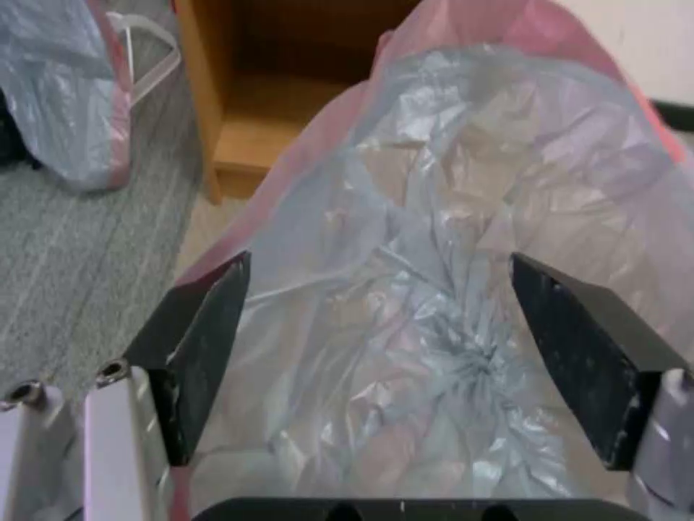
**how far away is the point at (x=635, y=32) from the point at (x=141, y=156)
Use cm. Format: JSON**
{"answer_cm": 98.9}

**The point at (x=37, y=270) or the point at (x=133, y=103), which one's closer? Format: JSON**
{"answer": "point at (x=37, y=270)"}

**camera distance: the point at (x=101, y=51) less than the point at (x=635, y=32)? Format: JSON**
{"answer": true}

